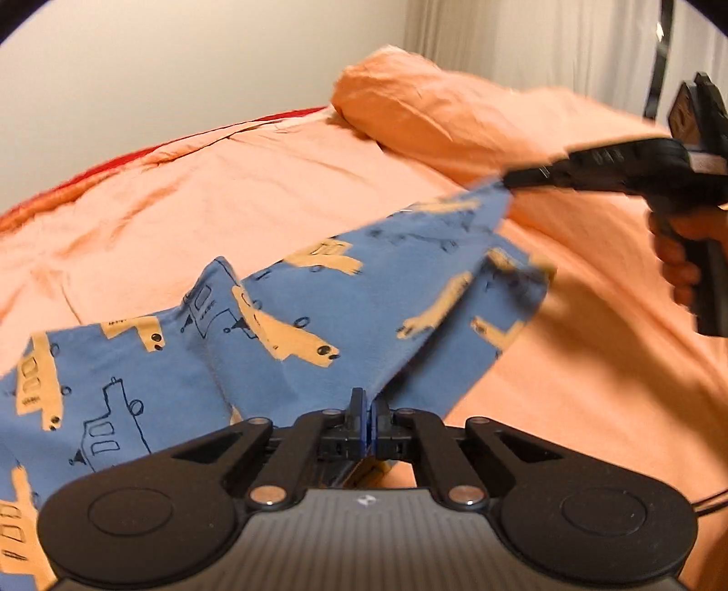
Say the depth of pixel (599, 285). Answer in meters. 0.310 meters
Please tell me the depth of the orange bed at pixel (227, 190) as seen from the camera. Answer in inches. 14.7 inches
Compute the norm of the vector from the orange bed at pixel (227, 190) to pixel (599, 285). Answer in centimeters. 45.3 centimeters
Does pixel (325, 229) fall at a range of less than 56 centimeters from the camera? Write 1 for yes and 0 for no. 1
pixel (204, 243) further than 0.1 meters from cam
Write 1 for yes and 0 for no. 1
